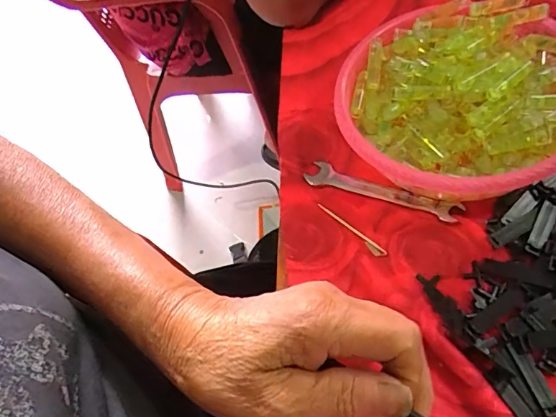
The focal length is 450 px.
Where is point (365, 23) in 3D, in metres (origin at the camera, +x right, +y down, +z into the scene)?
(0.084, -0.177, 0.426)

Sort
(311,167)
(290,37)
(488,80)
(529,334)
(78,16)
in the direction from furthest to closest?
(78,16), (290,37), (311,167), (488,80), (529,334)

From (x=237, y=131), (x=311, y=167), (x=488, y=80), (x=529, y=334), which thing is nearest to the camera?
(x=529, y=334)

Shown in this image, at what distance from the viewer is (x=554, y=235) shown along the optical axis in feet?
0.938

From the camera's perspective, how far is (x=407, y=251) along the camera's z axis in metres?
0.305

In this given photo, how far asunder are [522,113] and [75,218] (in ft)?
0.974

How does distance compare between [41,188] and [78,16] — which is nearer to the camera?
[41,188]

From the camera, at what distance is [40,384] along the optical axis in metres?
0.196

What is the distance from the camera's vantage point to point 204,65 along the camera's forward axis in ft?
2.121

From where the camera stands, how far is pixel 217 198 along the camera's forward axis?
0.975 metres

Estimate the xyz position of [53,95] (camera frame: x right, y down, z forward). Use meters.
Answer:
(-0.819, -0.413, 1.624)

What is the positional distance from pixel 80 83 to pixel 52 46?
143 mm

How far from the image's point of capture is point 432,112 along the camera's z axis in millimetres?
318

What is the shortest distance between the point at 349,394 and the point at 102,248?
0.162 meters

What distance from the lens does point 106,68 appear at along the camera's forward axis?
151.1cm

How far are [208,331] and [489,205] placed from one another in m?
0.211

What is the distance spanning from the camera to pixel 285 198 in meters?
0.339

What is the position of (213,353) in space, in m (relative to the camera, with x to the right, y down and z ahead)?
(-0.031, 0.068, 0.210)

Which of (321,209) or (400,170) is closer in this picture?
(400,170)

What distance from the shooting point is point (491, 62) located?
0.323m

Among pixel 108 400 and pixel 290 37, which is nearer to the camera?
pixel 108 400

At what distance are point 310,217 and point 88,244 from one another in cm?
15.1

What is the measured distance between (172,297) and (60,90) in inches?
63.90
